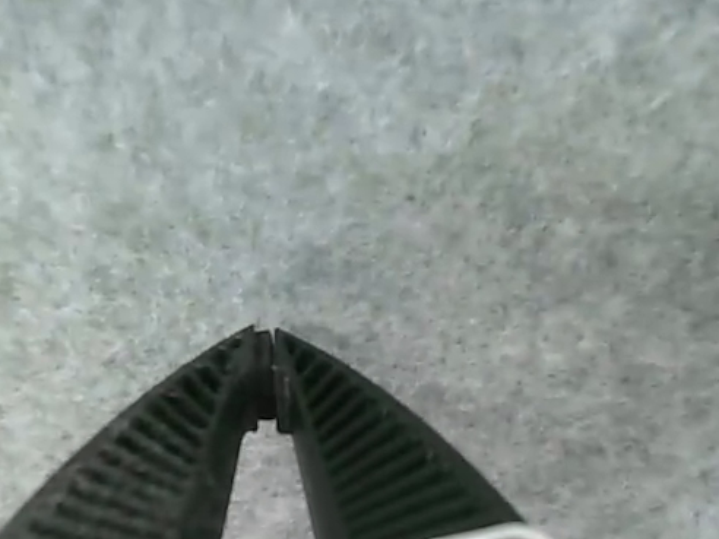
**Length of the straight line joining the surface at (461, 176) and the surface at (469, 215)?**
0.8 cm

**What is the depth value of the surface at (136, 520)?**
8.3 cm

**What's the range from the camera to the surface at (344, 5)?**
10.2 cm

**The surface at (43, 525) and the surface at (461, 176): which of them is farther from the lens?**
the surface at (461, 176)

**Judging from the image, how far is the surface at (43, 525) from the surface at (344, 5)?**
8.4 cm

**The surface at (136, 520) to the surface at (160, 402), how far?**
2.4 cm

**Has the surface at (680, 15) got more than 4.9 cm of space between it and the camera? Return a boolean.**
true

